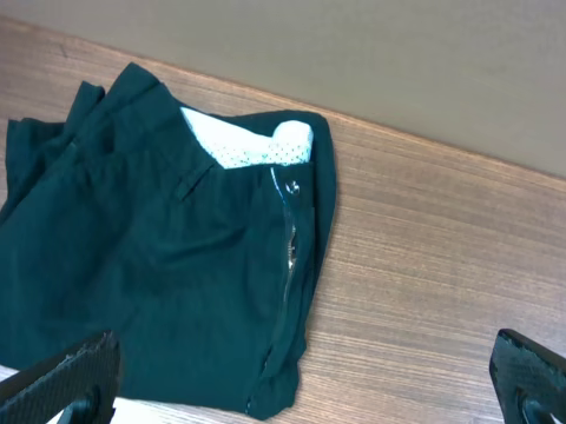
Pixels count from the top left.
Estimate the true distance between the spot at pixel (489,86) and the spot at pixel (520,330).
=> Around 0.236 meters.
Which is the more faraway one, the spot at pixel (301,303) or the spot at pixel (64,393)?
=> The spot at pixel (301,303) is the farther one.
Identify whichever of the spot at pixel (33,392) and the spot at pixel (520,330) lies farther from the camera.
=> The spot at pixel (520,330), by depth.
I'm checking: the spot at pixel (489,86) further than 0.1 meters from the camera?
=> Yes
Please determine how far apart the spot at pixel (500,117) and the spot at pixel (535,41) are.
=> About 0.093 meters, straight-line.
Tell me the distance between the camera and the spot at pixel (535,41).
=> I'd say 0.302 meters.
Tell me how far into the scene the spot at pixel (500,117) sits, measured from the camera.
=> It's roughly 0.383 meters from the lens.
